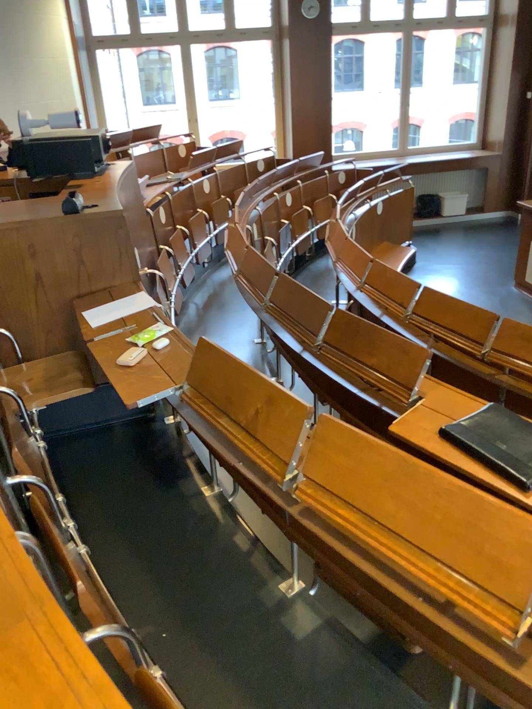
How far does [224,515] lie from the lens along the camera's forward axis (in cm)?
248

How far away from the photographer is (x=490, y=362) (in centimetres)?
288

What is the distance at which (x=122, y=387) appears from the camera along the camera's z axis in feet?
6.56

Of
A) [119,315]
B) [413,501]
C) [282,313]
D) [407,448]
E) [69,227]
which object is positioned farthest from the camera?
[282,313]

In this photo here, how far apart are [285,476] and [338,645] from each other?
2.43 feet

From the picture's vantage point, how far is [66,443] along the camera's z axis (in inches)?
119

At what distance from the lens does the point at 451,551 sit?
3.75ft

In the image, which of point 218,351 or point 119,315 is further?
point 119,315

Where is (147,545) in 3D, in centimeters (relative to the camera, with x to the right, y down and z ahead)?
(-47, 79, 232)

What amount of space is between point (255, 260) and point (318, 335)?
0.89 meters

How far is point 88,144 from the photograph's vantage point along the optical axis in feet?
12.0

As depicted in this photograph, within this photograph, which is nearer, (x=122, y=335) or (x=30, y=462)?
(x=30, y=462)

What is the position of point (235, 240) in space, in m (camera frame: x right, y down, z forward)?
(-0.19, -0.67, 3.72)

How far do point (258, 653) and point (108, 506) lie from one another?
3.25ft

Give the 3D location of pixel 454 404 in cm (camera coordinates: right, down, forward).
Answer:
(67, 20, 208)

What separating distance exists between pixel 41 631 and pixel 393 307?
9.87 feet

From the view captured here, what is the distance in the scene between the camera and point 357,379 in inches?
96.1

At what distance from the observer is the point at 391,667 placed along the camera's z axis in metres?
1.82

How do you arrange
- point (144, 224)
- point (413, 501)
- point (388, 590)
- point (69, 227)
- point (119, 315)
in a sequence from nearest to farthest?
point (413, 501) → point (388, 590) → point (119, 315) → point (69, 227) → point (144, 224)

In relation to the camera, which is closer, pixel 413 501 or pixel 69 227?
pixel 413 501

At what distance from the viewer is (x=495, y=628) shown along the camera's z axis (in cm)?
107

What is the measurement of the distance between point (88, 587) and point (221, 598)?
2.64 ft

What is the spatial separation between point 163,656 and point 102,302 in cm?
157
